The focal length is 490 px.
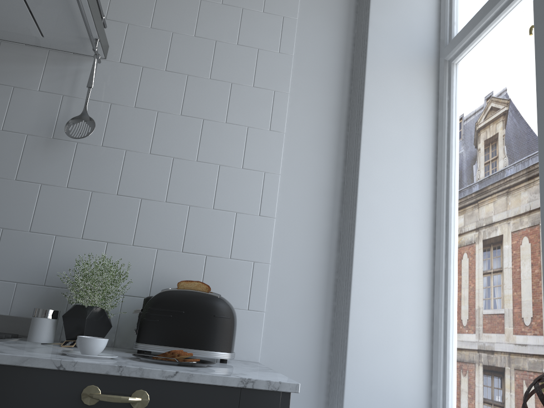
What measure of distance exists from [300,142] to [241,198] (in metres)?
0.32

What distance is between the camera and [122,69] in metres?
1.82

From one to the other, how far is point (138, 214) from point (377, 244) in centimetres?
84

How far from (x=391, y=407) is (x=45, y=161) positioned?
1.42 metres

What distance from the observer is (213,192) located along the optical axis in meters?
1.77

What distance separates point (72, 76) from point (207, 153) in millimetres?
559

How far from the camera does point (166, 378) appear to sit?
1.02 m

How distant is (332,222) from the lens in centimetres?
182

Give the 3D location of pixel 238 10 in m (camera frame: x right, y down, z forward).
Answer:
(-0.13, -0.77, 1.96)

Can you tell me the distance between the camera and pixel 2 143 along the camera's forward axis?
1687mm

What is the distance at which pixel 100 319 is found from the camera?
1459 mm

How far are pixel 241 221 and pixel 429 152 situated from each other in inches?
29.7

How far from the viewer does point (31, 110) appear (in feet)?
5.68

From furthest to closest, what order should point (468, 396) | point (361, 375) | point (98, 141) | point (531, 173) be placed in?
point (98, 141) → point (361, 375) → point (468, 396) → point (531, 173)

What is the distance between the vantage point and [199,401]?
102 centimetres

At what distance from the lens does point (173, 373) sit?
1024 mm

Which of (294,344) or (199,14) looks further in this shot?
(199,14)

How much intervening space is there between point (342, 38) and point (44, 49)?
3.75 feet

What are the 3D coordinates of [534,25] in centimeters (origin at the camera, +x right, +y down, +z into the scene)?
(74, -50, 137)

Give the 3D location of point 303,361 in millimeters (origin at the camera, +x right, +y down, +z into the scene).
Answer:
(109, 535, 1683)

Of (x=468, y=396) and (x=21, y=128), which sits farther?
(x=21, y=128)

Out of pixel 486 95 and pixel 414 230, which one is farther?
pixel 414 230

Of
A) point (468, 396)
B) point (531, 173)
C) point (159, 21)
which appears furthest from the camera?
point (159, 21)
